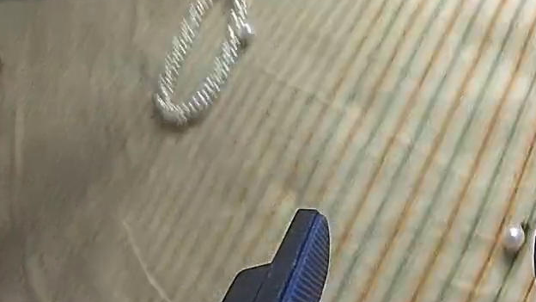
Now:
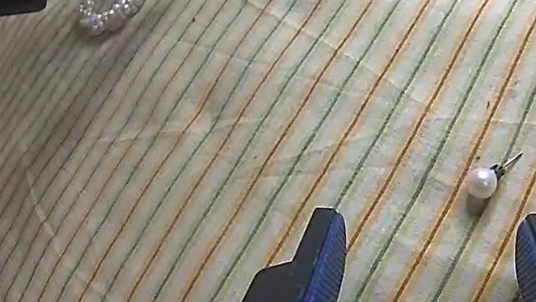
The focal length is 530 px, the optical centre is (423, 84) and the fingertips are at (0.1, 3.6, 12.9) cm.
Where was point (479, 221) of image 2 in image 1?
[513, 266]
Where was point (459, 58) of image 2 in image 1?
[491, 137]
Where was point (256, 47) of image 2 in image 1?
[326, 136]
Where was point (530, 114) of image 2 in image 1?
out of view
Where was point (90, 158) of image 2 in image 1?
[191, 234]
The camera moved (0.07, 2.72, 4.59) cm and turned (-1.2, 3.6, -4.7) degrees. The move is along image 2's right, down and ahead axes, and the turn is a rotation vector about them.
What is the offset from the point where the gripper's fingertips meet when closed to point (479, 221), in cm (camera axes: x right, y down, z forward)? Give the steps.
Match in image 1: (513, 266)
Lens distortion: too large to triangulate
Depth by eye: about 14.2 cm
Right of the camera = (x - centre x) * depth / focal length = (479 - 423) * 14.2 / 530 = 1.5 cm
Down from the camera = (y - centre y) * depth / focal length = (221 - 84) * 14.2 / 530 = 3.7 cm
From the fingertips = (right, down, depth) - fingertips = (1.5, 3.7, 14.2) - (0.1, 3.6, 12.9) = (1.4, 0.1, 1.3) cm
Between the fingers? maybe
